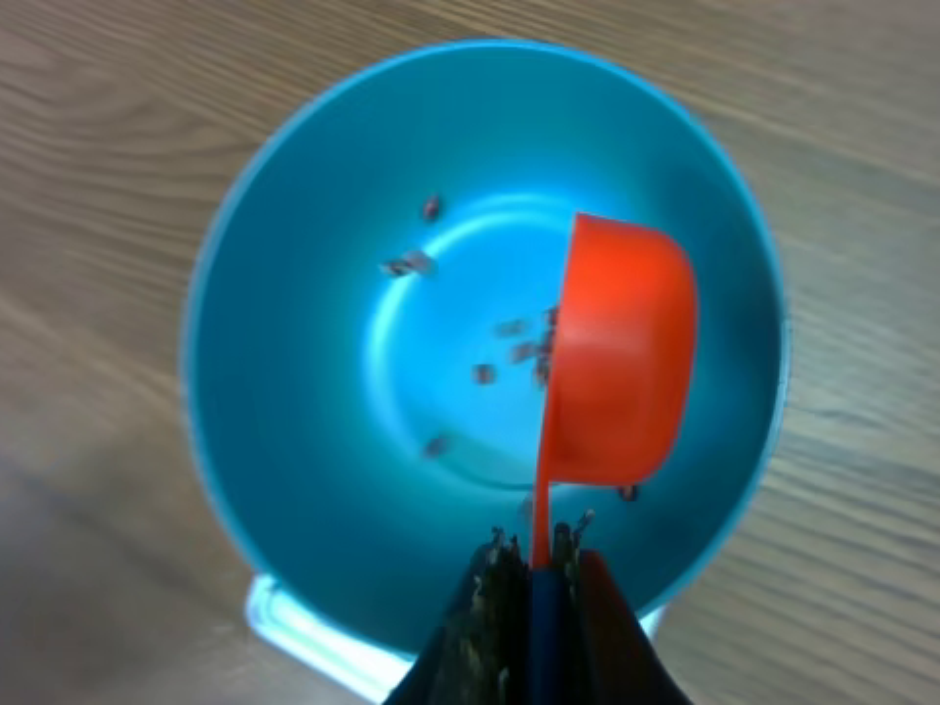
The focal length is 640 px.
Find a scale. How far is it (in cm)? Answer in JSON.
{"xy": [371, 668], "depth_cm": 24.9}
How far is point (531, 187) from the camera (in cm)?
22.6
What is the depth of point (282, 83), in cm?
30.5
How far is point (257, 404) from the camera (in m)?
0.198
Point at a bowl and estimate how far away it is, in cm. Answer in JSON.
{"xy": [365, 402], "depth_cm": 23.0}
